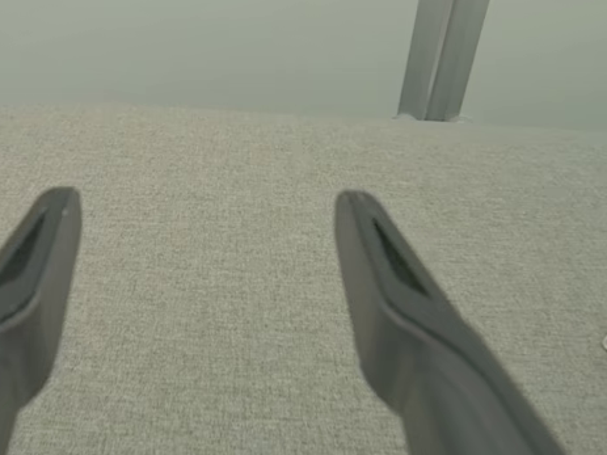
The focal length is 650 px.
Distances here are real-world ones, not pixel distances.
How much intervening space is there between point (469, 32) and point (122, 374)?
2.131ft

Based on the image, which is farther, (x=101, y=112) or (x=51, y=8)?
(x=51, y=8)

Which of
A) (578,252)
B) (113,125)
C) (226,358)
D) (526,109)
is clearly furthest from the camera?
(526,109)

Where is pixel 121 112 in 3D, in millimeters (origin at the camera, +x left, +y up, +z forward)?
(135, 88, 462)

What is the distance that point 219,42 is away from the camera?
2.466 ft

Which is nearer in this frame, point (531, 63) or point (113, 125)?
point (113, 125)

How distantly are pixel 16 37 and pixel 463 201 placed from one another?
59.8 centimetres

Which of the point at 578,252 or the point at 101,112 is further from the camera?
the point at 101,112

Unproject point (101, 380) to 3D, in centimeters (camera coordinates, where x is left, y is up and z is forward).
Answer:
(8.0, -6.1, 25.1)

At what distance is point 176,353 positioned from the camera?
26.7cm

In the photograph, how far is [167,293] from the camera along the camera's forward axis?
11.58 inches

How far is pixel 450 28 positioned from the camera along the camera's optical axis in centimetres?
76.9

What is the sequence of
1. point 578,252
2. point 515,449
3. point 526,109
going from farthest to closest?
point 526,109 → point 578,252 → point 515,449

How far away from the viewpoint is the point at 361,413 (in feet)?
0.837

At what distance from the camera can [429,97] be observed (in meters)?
0.818

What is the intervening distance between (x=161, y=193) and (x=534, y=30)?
57.8 centimetres

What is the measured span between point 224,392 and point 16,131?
0.899 ft

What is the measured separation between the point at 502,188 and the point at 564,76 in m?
0.475

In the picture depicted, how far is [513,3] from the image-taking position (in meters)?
0.755

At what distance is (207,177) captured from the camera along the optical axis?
384 mm

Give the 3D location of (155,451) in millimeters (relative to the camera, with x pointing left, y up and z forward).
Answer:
(52, -80, 230)

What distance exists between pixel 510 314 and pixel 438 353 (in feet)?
0.803

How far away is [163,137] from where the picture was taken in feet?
1.402
